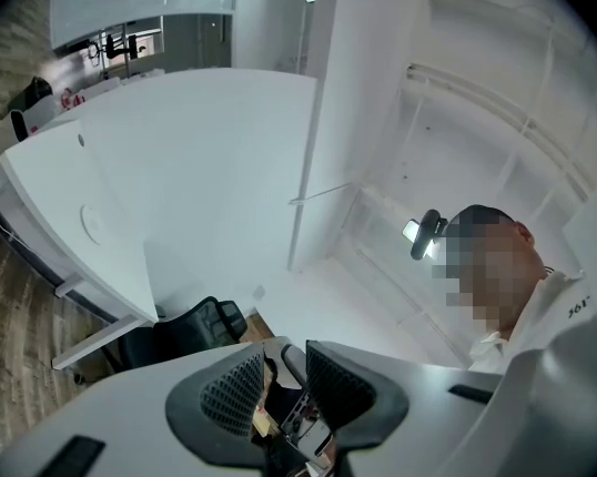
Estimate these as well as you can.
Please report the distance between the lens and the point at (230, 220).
135.4 centimeters.
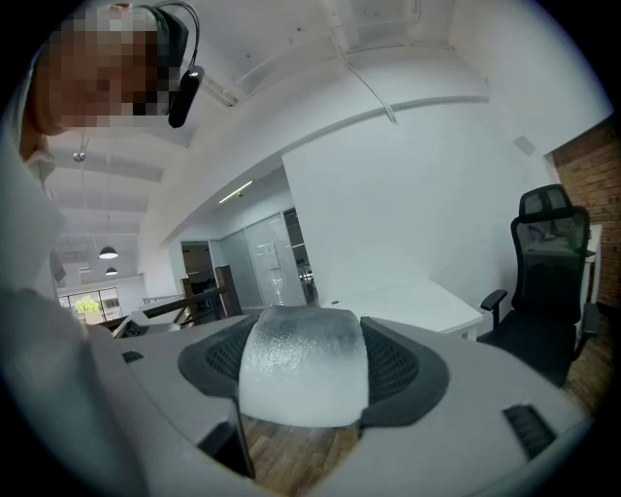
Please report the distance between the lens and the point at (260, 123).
137.1 centimeters.
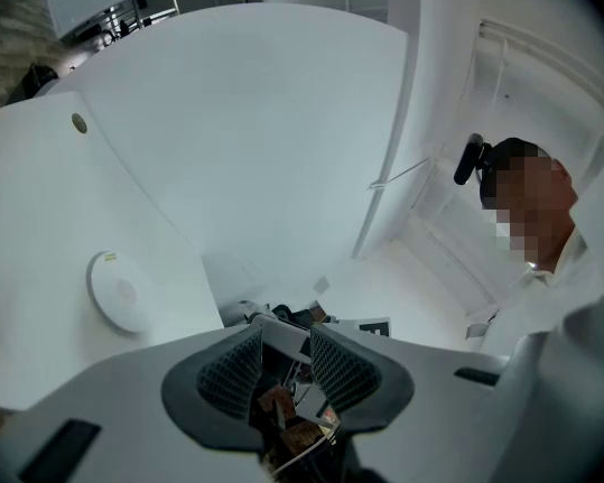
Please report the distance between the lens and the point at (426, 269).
237.0 centimeters.
